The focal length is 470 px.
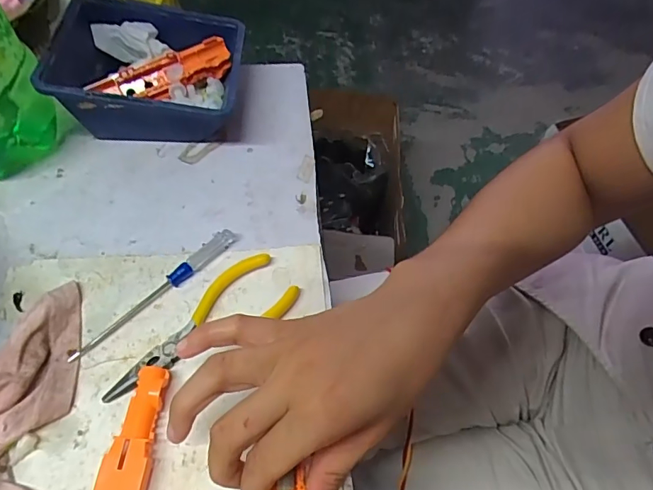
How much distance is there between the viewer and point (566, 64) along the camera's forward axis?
1.456 meters

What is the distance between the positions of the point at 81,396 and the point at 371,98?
0.768 m

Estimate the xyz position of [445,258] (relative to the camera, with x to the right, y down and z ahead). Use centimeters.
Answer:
(6.7, 0.7, 26.9)

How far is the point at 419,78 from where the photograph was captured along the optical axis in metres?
1.371

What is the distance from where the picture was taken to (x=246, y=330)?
0.796 ft

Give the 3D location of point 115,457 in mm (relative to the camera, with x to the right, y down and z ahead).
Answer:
(-110, 111, 246)

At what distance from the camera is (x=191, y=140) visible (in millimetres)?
388

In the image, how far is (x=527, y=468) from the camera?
1.217ft

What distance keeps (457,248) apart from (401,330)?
0.238ft

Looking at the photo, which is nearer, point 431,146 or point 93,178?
point 93,178

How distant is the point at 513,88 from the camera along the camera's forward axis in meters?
1.398

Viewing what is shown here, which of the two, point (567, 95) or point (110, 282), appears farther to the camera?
point (567, 95)

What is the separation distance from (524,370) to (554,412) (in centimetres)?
3.9

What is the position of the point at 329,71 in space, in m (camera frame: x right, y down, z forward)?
(0.009, -0.508, 1.378)

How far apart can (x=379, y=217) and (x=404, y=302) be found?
2.804 feet

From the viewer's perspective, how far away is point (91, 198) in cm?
35.6

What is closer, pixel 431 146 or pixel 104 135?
pixel 104 135

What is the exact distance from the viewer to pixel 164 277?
320 mm

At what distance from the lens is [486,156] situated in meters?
1.297

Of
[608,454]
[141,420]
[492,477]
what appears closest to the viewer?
[141,420]

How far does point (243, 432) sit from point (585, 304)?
1.016 feet

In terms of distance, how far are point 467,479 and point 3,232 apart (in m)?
0.394

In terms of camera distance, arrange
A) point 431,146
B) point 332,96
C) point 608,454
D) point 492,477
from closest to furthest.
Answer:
point 608,454
point 492,477
point 332,96
point 431,146
